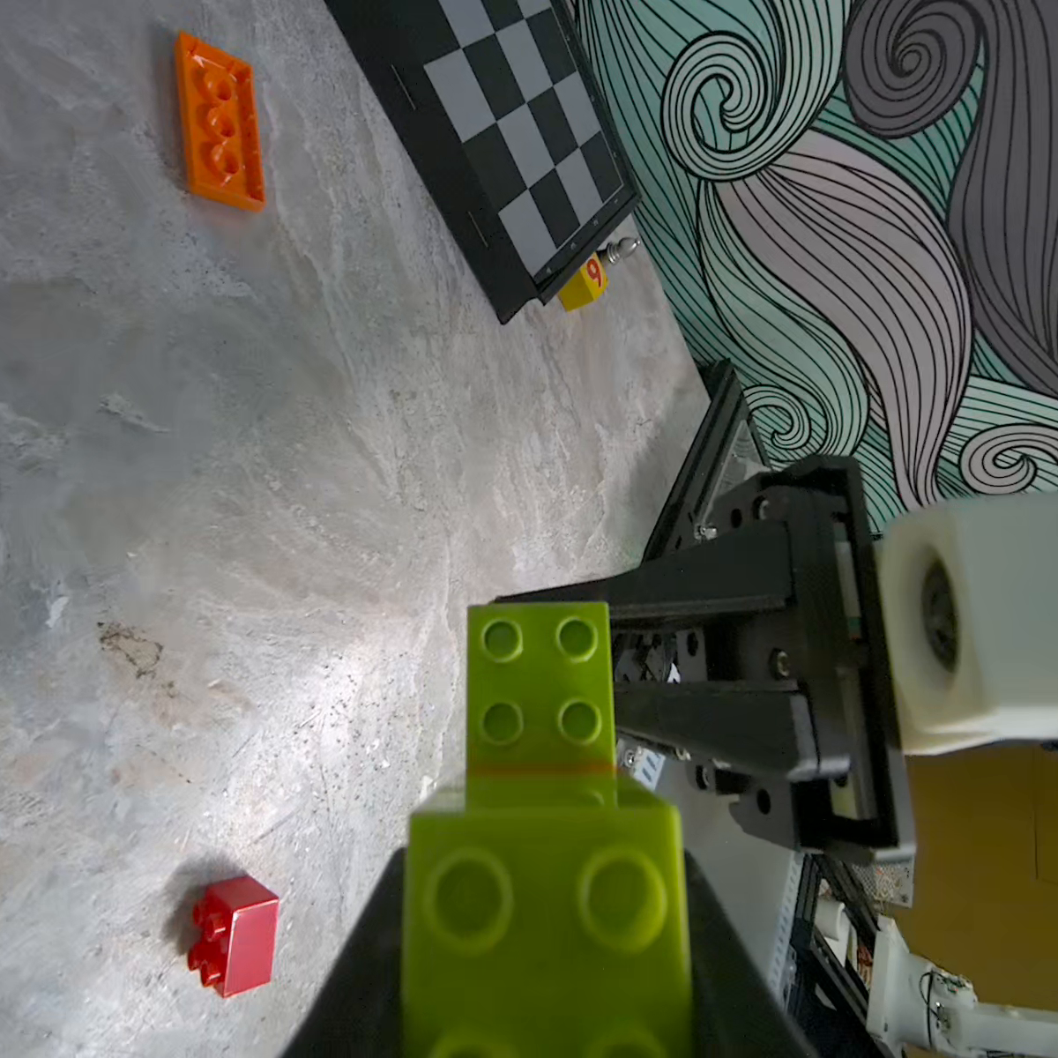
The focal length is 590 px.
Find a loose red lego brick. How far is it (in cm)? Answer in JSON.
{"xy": [234, 936], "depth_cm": 24.1}
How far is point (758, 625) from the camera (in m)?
0.173
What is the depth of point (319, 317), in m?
0.319
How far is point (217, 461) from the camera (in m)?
0.277
